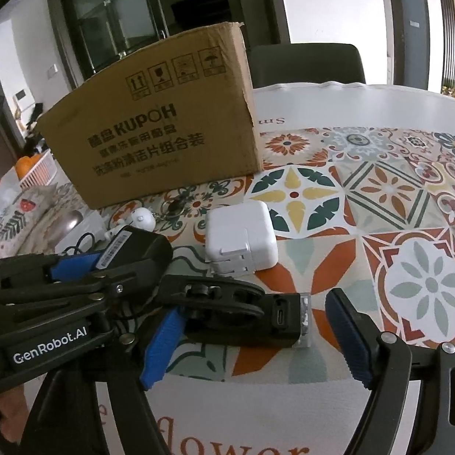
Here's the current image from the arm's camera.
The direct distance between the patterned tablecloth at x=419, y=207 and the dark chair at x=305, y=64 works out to 64.6 centimeters.
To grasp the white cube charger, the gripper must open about 4.3 centimeters.
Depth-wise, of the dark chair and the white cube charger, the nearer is the white cube charger.
